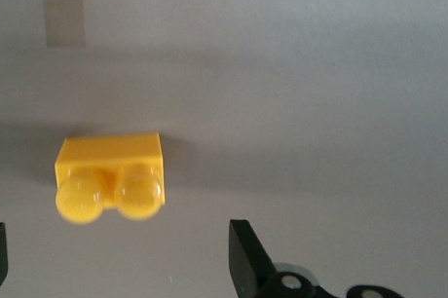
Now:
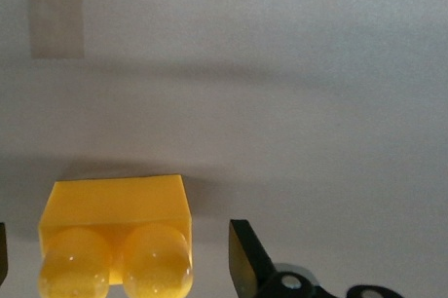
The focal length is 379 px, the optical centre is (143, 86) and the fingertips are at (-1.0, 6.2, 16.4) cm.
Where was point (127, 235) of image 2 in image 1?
[117, 171]
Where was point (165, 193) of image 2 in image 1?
[145, 144]
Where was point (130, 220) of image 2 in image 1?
[119, 161]
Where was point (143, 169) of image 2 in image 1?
[130, 128]
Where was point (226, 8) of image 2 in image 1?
[189, 8]
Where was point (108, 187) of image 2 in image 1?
[104, 141]
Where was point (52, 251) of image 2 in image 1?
[64, 181]
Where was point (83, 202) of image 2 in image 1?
[86, 150]
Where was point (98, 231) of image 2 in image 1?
[97, 169]
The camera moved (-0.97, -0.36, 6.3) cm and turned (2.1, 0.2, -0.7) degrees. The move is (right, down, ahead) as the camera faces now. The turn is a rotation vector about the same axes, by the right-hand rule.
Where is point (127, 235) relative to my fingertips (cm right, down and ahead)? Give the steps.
In image 1: (117, 171)
Lens distortion: small
Without the rotation = (117, 171) rotated by (-2.1, -0.2, 0.7) degrees = (114, 185)
Disparity in y = 185 − 235 = -50 px
Pixels from centre = 185 − 86 = 99 px
Depth = (focal length × move down − pixels from centre × move ahead) / disparity = (379 × (-0.36) − 99 × 6.3) / (-50) = (-136.44 − 623.7) / (-50) = -760.14 / (-50) = 15.2 cm
Right of the camera = (x − centre x) × depth / focal length = (127 − 143) × 15.2 / 379 = -0.6 cm
Down from the camera = (y − centre y) × depth / focal length = (235 − 86) × 15.2 / 379 = 6.0 cm
From the fingertips = (right, down, depth) − fingertips = (-0.6, 6.0, 15.2) − (-1.0, 6.2, 16.4) = (0.4, -0.2, -1.2) cm
Between the fingers? yes
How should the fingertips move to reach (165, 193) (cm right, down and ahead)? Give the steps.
In image 1: (145, 144)
Lens distortion: small
Without the rotation = (145, 144) rotated by (-2.1, -0.2, 0.7) degrees = (143, 158)
Disparity in y = 158 − 193 = -35 px
Pixels from centre = 158 − 86 = 72 px
Depth = (focal length × move down − pixels from centre × move ahead) / disparity = (379 × (-0.36) − 72 × 6.3) / (-35) = (-136.44 − 453.6) / (-35) = -590.04 / (-35) = 16.9 cm
Right of the camera = (x − centre x) × depth / focal length = (165 − 143) × 16.9 / 379 = 1.0 cm
Down from the camera = (y − centre y) × depth / focal length = (193 − 86) × 16.9 / 379 = 4.8 cm
From the fingertips = (right, down, depth) − fingertips = (1.0, 4.8, 16.9) − (-1.0, 6.2, 16.4) = (2.0, -1.4, 0.5) cm
Between the fingers? maybe
